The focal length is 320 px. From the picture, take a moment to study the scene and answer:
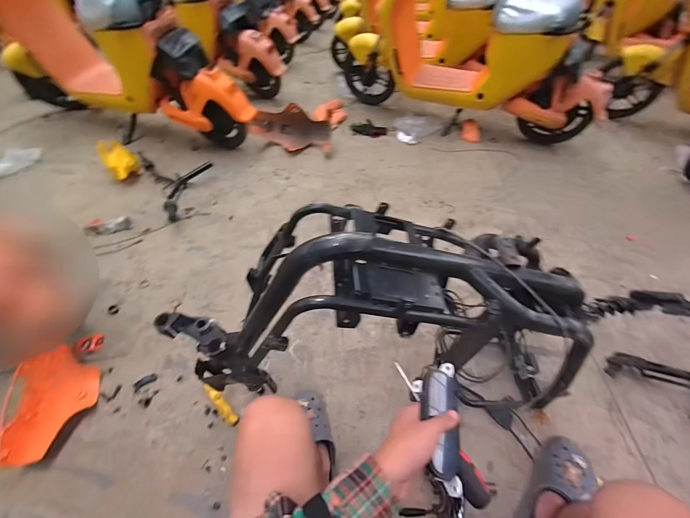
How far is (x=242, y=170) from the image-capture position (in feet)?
5.228

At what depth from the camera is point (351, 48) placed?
76.56 inches

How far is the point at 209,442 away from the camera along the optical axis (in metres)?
0.775

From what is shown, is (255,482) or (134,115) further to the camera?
(134,115)

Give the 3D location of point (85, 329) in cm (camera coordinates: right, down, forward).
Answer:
(-77.0, 20.9, 94.1)

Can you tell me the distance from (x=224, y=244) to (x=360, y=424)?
0.815 meters

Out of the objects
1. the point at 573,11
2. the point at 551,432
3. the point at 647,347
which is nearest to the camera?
the point at 551,432

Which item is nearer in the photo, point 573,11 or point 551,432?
point 551,432

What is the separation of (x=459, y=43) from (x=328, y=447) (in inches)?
99.29

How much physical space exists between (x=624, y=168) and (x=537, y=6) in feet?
3.096

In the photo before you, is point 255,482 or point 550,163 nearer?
point 255,482

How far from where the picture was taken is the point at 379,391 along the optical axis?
0.877 meters

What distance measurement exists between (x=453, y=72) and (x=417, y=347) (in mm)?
1676

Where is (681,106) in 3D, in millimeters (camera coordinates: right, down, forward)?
(2025, -917, 1902)

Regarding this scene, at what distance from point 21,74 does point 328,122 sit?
1.551 m

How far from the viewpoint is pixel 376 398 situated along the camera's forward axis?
864 mm

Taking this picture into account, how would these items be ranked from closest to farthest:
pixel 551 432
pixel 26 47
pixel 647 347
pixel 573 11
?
pixel 551 432, pixel 647 347, pixel 573 11, pixel 26 47

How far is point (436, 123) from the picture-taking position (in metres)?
1.953

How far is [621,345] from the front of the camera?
101.5 cm

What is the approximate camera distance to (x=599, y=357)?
977 millimetres

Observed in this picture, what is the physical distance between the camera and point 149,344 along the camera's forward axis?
0.931 metres

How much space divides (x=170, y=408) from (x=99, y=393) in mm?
192

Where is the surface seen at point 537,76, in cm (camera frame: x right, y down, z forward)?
(98.7, -93.3, 162.3)
